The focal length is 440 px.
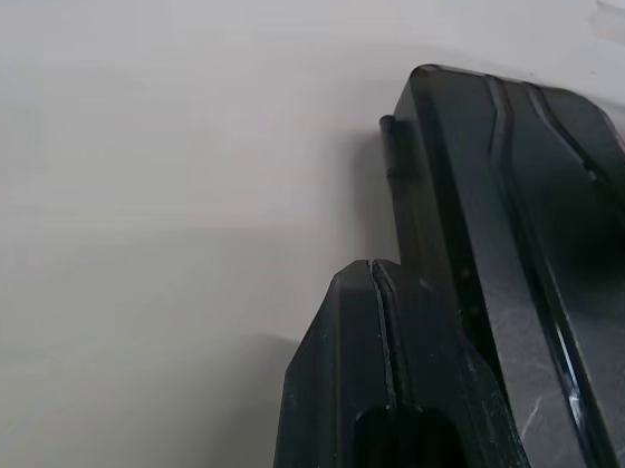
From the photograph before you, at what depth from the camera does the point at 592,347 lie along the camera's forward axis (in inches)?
3.82

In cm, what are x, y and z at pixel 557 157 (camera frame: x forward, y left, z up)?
(13.8, -7.8, 2.4)

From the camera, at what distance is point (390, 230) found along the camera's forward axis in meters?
0.140

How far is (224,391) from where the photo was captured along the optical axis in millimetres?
100

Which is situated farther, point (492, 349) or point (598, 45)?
point (598, 45)

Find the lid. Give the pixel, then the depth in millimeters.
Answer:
(553,261), 111 millimeters

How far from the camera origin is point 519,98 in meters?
0.151

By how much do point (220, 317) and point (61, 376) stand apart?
0.117 feet

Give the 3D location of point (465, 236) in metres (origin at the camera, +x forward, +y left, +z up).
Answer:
(0.110, -0.039, -0.001)

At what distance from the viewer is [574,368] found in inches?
3.65

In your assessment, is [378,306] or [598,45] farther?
[598,45]

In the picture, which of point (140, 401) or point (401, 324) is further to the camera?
point (140, 401)

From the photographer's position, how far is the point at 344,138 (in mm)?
159

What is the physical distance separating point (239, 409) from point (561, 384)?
0.228 feet

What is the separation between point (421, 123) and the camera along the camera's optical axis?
0.442 feet

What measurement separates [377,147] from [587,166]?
2.73 inches

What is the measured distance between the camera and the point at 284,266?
123 mm
